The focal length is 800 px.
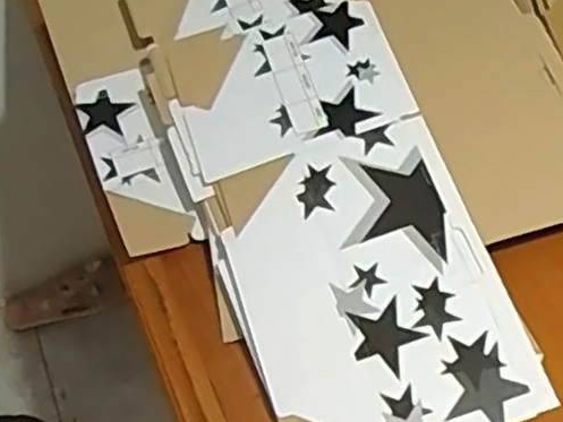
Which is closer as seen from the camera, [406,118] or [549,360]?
[549,360]

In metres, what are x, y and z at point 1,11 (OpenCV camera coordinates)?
(-0.362, -0.258, 1.031)

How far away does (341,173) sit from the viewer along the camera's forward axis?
27.61 inches

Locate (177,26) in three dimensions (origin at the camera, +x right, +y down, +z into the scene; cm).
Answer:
(-10.0, -17.8, 77.2)

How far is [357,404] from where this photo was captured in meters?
0.61

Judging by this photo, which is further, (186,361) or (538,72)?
(538,72)

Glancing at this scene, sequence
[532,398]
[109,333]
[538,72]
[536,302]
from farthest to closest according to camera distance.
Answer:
[109,333], [538,72], [536,302], [532,398]

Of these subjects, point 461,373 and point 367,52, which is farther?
point 367,52

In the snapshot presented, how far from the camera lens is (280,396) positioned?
0.62m

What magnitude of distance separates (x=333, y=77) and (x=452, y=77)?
0.376 ft

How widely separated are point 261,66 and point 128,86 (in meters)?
0.13

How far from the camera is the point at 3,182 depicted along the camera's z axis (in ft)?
4.13

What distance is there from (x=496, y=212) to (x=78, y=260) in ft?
3.17

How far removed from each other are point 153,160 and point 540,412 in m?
0.41

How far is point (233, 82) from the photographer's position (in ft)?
2.46

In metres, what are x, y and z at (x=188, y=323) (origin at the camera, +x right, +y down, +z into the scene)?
(-0.081, 0.097, 0.688)

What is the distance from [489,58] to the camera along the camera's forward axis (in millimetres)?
753

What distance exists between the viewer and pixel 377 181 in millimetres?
699

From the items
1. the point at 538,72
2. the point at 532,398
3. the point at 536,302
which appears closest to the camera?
the point at 532,398

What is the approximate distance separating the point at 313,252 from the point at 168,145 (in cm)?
18.6

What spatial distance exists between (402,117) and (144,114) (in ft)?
0.82

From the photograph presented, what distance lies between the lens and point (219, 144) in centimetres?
72.7

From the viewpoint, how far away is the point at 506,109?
2.416 feet
